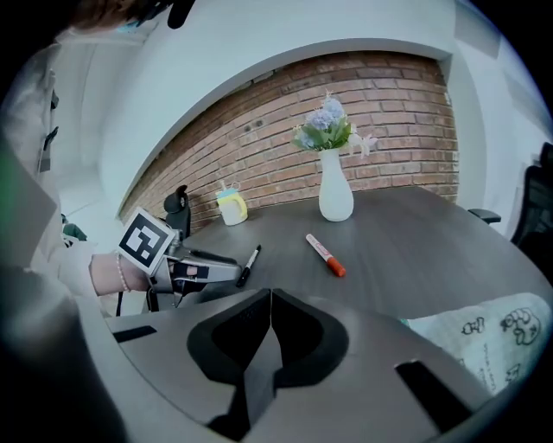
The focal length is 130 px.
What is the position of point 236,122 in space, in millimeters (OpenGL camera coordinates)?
(-203, 565, -590)

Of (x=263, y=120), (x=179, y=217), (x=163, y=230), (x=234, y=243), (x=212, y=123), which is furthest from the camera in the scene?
(x=179, y=217)

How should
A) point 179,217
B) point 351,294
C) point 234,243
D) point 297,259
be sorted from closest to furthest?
point 351,294
point 297,259
point 234,243
point 179,217

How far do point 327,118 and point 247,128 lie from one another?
54.2 cm

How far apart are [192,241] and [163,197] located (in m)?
0.945

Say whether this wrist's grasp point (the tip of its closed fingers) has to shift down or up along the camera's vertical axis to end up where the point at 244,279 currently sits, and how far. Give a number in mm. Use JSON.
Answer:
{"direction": "down", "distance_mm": 55}

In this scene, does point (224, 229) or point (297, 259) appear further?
point (224, 229)

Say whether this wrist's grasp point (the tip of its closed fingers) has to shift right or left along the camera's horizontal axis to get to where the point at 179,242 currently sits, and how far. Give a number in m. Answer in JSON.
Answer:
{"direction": "left", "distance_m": 0.154}

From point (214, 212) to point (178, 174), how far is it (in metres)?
0.459

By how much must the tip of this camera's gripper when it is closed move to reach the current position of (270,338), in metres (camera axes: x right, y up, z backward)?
(0.004, -0.097, -0.035)

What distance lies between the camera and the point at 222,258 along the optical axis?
0.816ft

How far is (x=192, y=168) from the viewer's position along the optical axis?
812 millimetres

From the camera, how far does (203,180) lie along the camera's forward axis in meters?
0.827

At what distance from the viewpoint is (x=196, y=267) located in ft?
0.566

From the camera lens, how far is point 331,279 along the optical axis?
0.201 meters

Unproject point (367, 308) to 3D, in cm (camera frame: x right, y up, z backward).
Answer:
(12.6, -11.0, -13.4)

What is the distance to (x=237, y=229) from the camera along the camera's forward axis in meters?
0.546

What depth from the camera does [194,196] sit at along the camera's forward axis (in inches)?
36.35

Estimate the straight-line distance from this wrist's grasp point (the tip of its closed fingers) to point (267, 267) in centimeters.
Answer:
17.4

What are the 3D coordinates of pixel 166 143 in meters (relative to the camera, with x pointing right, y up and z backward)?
(-0.792, 0.610, -0.705)

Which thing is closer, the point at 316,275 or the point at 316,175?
the point at 316,275

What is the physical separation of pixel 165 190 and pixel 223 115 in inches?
35.95

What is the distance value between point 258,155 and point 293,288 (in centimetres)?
66.0

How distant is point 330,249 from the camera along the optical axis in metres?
0.270

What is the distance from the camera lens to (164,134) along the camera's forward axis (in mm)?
596

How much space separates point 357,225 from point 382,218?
3.31 inches

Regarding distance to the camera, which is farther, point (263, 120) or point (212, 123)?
point (212, 123)
